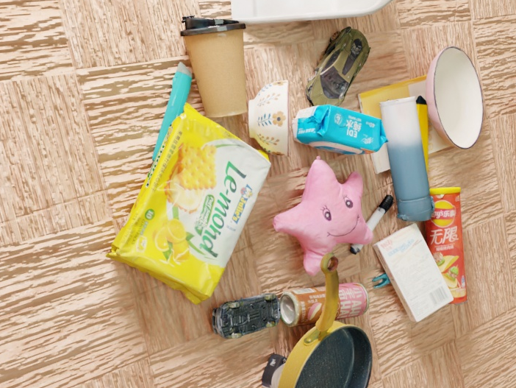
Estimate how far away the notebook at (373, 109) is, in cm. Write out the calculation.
Edge pixels: (363, 92), (389, 169)
True size across the view ~ 14.9 cm
Size in pixels = sqrt((389 - 363)**2 + (169 - 92)**2) = 81 px
Focal length ~ 670 px
Distance from the camera = focal length * true size / size in pixels = 670 * 14.9 / 81 = 123.2 cm
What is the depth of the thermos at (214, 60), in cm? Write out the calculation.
Edge pixels: (213, 18), (215, 118)
True size across the view ~ 14.3 cm
Size in pixels = sqrt((215 - 213)**2 + (118 - 18)**2) = 100 px
Distance from the camera = focal length * true size / size in pixels = 670 * 14.3 / 100 = 95.8 cm
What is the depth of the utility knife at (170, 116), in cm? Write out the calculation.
Edge pixels: (182, 62), (155, 161)
True size across the view ~ 14.5 cm
Size in pixels = sqrt((182 - 155)**2 + (161 - 62)**2) = 103 px
Distance from the camera = focal length * true size / size in pixels = 670 * 14.5 / 103 = 94.3 cm
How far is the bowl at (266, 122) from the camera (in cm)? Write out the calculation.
Edge pixels: (274, 82), (275, 154)
True size across the view ~ 10.9 cm
Size in pixels = sqrt((275 - 274)**2 + (154 - 82)**2) = 72 px
Distance from the camera = focal length * true size / size in pixels = 670 * 10.9 / 72 = 101.4 cm
